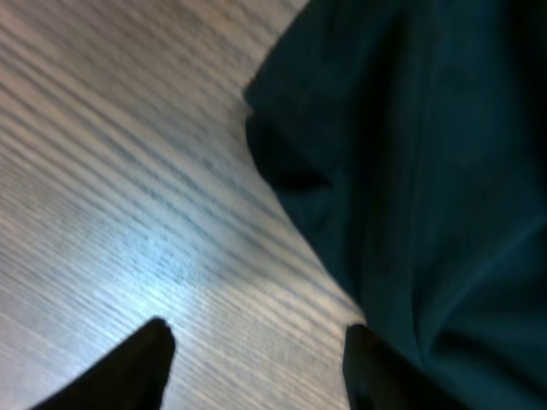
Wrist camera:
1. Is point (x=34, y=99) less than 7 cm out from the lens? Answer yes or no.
no
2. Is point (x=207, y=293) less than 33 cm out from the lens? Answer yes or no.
yes
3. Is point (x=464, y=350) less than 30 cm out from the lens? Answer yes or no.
yes
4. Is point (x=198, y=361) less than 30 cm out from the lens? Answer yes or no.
yes
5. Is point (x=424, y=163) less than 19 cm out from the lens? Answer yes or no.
yes
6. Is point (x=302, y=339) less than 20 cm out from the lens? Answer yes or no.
yes
